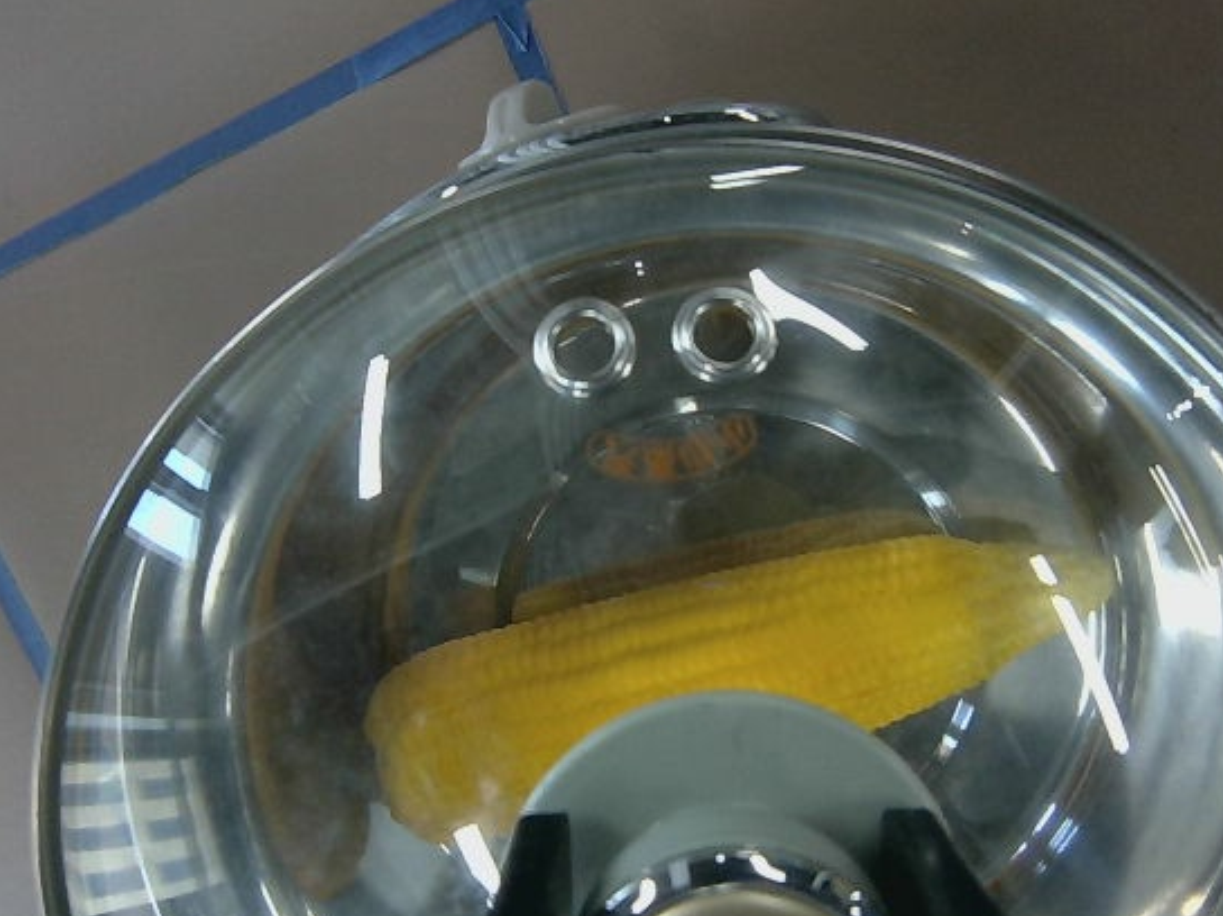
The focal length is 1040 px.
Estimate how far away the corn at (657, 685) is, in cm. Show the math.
Physical size ≈ 16.8 cm
Edge pixels: (380, 763), (1099, 562)
Size in pixels = √((1099 − 380)² + (763 − 562)²) = 747 px
Depth = focal length × physical size ÷ size in pixels = 1040 × 16.8 ÷ 747 = 23.4 cm
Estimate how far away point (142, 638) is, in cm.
19.9
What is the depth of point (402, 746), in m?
0.237
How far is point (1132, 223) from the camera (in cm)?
29.3
